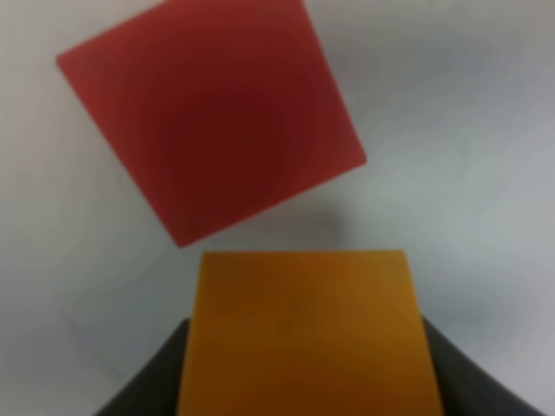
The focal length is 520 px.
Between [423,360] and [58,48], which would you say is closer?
[423,360]

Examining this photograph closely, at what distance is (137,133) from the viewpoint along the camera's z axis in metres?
0.097

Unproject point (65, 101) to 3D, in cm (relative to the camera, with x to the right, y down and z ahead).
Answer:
(-4.9, -2.6, 12.4)

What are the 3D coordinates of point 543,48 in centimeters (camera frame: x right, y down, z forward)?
(6.8, -4.1, 13.3)

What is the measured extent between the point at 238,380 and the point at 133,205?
6.3 centimetres

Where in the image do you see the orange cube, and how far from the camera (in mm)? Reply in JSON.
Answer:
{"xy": [303, 329], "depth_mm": 96}

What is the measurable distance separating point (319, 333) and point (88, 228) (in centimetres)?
7.4

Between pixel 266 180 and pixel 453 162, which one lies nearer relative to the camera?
pixel 266 180

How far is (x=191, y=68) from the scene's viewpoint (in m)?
0.094

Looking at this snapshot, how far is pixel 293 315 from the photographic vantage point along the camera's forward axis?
98 mm

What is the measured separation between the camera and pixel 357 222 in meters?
0.149

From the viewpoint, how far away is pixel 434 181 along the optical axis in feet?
0.479

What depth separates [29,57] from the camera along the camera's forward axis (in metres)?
0.119

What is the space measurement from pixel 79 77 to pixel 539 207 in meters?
0.129

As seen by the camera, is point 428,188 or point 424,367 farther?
point 428,188

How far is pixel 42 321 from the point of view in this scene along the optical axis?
0.485 feet

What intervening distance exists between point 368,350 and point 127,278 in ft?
0.255

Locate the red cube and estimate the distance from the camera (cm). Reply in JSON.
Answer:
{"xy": [209, 121], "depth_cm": 9.8}

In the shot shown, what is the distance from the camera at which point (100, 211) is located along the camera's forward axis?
0.137 m
